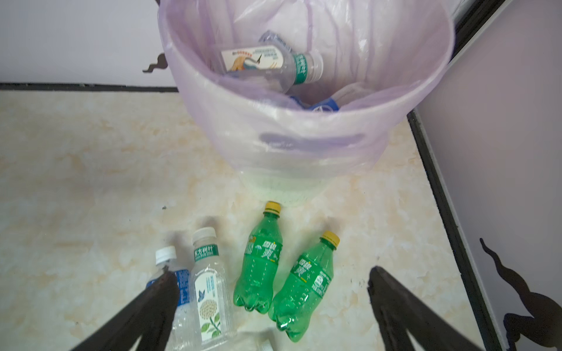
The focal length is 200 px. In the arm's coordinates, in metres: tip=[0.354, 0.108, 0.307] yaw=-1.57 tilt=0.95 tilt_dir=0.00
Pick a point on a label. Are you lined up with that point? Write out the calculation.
Label: at (307, 271)
Spot straight below the gripper: (271, 278)
Offset right in the picture ≈ 0.056 m
Offset up in the picture ≈ 0.008 m
Picture right, in the arm's axes = (cos(yaw), sin(yaw)) = (cos(-1.57), sin(-1.57)) = (0.001, -1.000)
Picture up, in the arm's axes = (-sin(yaw), cos(yaw)) = (1.000, 0.001)
Move = offset right × picture right + offset up × picture up = 0.056 × (0.001, -1.000) + 0.008 × (1.000, 0.001) = (0.008, -0.056) m
New position = tip + move = (0.354, 0.108) + (0.008, -0.056) = (0.362, 0.052) m
Distance to move = √(0.008² + (-0.056)²) = 0.057 m
Lined up (within 0.02 m)? 0.057 ≥ 0.02, so no
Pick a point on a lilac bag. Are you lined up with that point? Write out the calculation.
Lilac bag: at (383, 43)
Spot straight below the gripper: (271, 278)
Offset right in the picture ≈ 0.148 m
Offset up in the picture ≈ 0.253 m
Picture right, in the arm's axes = (cos(yaw), sin(yaw)) = (cos(-1.57), sin(-1.57)) = (0.001, -1.000)
Picture up, in the arm's axes = (-sin(yaw), cos(yaw)) = (1.000, 0.001)
Move = offset right × picture right + offset up × picture up = 0.148 × (0.001, -1.000) + 0.253 × (1.000, 0.001) = (0.253, -0.148) m
New position = tip + move = (0.354, 0.108) + (0.253, -0.148) = (0.607, -0.040) m
Distance to move = √(0.253² + (-0.148)²) = 0.293 m
Lined up (within 0.02 m)? 0.293 ≥ 0.02, so no
